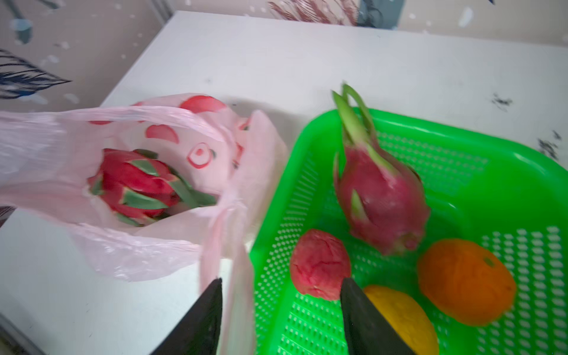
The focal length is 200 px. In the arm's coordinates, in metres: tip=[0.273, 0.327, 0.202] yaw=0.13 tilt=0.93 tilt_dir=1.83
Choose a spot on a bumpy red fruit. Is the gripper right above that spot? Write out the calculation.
Bumpy red fruit: at (320, 264)
Where the gripper would land: (304, 283)
Offset right in the picture ≈ 0.018 m
Offset up in the picture ≈ 0.018 m
Picture right, in the arm's axes = (cos(yaw), sin(yaw)) = (cos(0.13), sin(0.13)) = (0.992, 0.130)
Picture up, in the arm's axes = (-sin(yaw), cos(yaw)) = (-0.130, 0.992)
Move = offset right * picture right + offset up * picture up = 0.018 * (0.992, 0.130) + 0.018 * (-0.130, 0.992) = (0.016, 0.020) m
Goal = tip + move = (0.273, 0.327) + (0.016, 0.020) = (0.289, 0.347) m
Distance to move = sqrt(0.016^2 + 0.020^2) = 0.026 m
Lined up (within 0.02 m)? 0.026 >= 0.02, so no
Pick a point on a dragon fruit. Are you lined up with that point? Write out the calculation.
Dragon fruit: at (379, 189)
Where the gripper would land: (304, 283)
Offset right in the picture ≈ 0.082 m
Offset up in the picture ≈ 0.082 m
Picture right, in the arm's axes = (cos(yaw), sin(yaw)) = (cos(0.13), sin(0.13)) = (0.992, 0.130)
Picture up, in the arm's axes = (-sin(yaw), cos(yaw)) = (-0.130, 0.992)
Move = offset right * picture right + offset up * picture up = 0.082 * (0.992, 0.130) + 0.082 * (-0.130, 0.992) = (0.071, 0.092) m
Goal = tip + move = (0.273, 0.327) + (0.071, 0.092) = (0.344, 0.419) m
Distance to move = sqrt(0.071^2 + 0.092^2) = 0.116 m
Lined up (within 0.02 m)? 0.116 >= 0.02, so no
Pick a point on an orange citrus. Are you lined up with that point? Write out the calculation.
Orange citrus: at (466, 281)
Where the gripper would land: (304, 283)
Offset right in the picture ≈ 0.152 m
Offset up in the picture ≈ 0.003 m
Picture right, in the arm's axes = (cos(yaw), sin(yaw)) = (cos(0.13), sin(0.13)) = (0.992, 0.130)
Picture up, in the arm's axes = (-sin(yaw), cos(yaw)) = (-0.130, 0.992)
Move = offset right * picture right + offset up * picture up = 0.152 * (0.992, 0.130) + 0.003 * (-0.130, 0.992) = (0.150, 0.023) m
Goal = tip + move = (0.273, 0.327) + (0.150, 0.023) = (0.423, 0.350) m
Distance to move = sqrt(0.150^2 + 0.023^2) = 0.152 m
Lined up (within 0.02 m)? 0.152 >= 0.02, so no
